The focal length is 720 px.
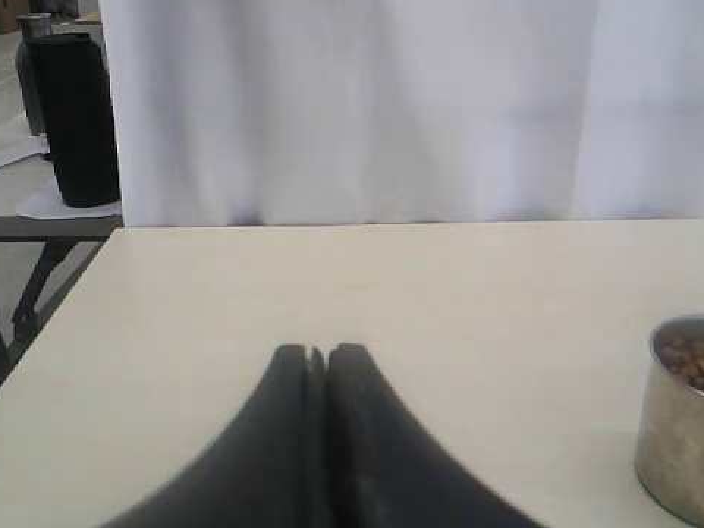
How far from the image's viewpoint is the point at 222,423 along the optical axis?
17.69 inches

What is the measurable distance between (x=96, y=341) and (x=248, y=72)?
0.268 m

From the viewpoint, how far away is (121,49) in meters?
0.621

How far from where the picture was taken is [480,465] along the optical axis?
41.2 cm

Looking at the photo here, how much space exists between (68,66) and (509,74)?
0.440 metres

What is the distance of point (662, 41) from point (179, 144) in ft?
1.425

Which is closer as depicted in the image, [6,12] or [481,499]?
[481,499]

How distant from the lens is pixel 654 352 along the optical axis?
0.375 m

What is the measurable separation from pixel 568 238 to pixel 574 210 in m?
0.044

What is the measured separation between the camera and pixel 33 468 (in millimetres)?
417

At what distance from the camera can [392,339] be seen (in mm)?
527

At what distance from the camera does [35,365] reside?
1.672 feet

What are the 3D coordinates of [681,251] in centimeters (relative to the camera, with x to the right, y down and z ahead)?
(28.5, -1.1, 64.0)

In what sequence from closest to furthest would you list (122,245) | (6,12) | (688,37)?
1. (688,37)
2. (122,245)
3. (6,12)

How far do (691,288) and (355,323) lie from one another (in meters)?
0.268

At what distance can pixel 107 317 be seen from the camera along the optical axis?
1.851ft

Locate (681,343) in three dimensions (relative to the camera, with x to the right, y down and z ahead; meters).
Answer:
(0.175, 0.042, 0.396)

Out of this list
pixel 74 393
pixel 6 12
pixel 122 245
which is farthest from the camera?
pixel 6 12

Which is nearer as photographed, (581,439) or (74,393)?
(581,439)

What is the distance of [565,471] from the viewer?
0.407 metres

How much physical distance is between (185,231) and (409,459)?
0.650 m

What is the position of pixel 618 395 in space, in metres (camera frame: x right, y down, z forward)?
(0.167, 0.082, 0.465)

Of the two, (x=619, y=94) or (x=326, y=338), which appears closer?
(x=326, y=338)
